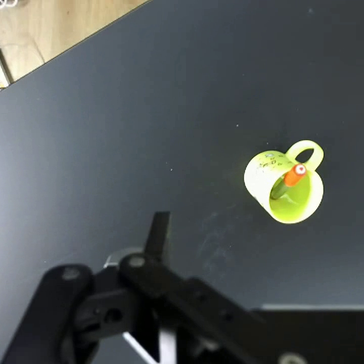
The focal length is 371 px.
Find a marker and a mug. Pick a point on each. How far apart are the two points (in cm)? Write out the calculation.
Marker: pixel (296, 175), depth ≈ 48.3 cm
Mug: pixel (264, 174), depth ≈ 53.7 cm
Offset across the image ≈ 3.2 cm
Depth offset = 53.7 − 48.3 = 5.4 cm
Straight-line distance = √(offset across the image² + depth offset²) = √(3.2² + 5.4²) = 6.3 cm
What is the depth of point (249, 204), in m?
0.619
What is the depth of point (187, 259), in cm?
62.4
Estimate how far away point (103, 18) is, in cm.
116.6
